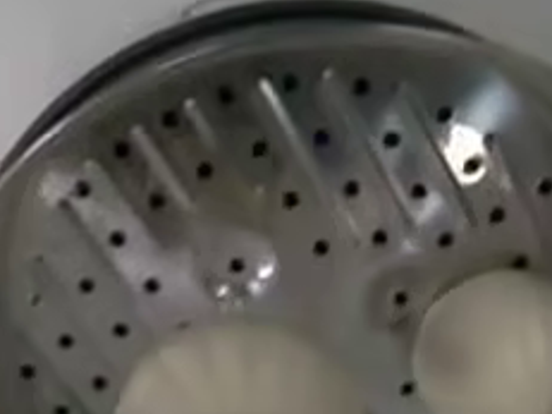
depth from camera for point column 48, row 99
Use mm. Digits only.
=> 437
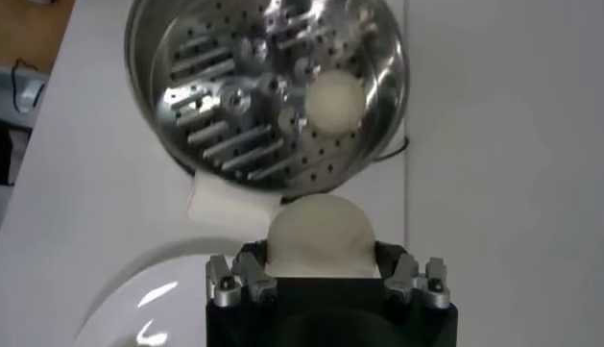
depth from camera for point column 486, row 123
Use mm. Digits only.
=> 632
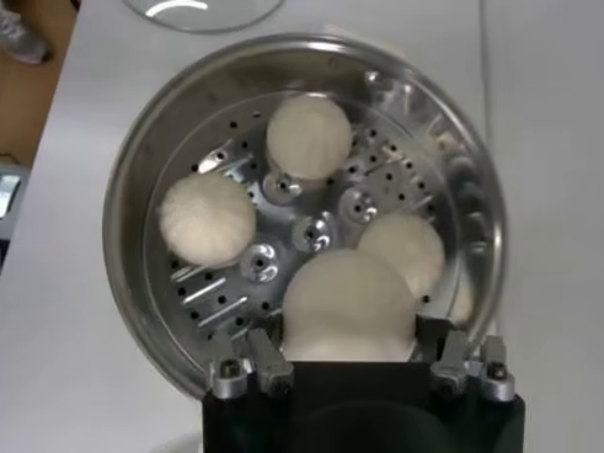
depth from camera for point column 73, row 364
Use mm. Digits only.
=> 454
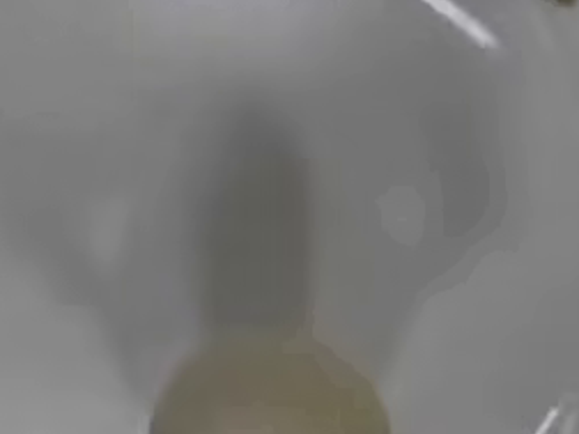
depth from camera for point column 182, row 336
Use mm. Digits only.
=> 269
